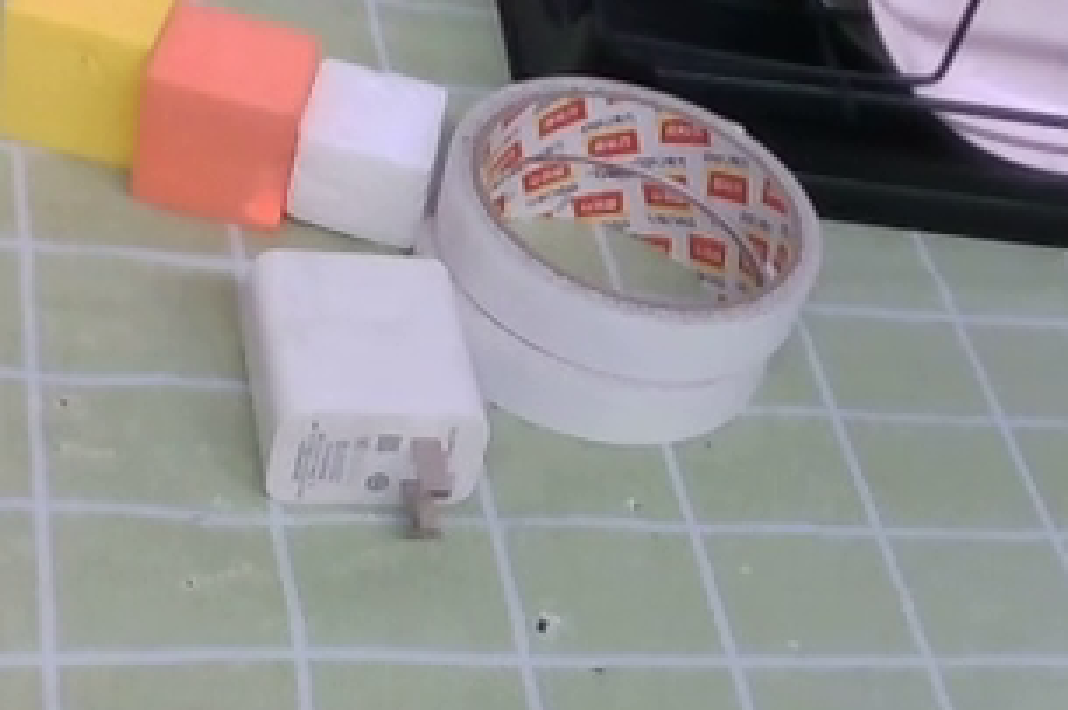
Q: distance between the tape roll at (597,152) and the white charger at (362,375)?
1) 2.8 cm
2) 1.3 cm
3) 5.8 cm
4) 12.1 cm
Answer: 4) 12.1 cm
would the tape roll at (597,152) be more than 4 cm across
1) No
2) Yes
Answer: 2) Yes
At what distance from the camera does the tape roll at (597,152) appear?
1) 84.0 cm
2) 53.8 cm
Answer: 2) 53.8 cm
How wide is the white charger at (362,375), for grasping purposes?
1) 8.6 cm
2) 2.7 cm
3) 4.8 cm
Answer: 3) 4.8 cm
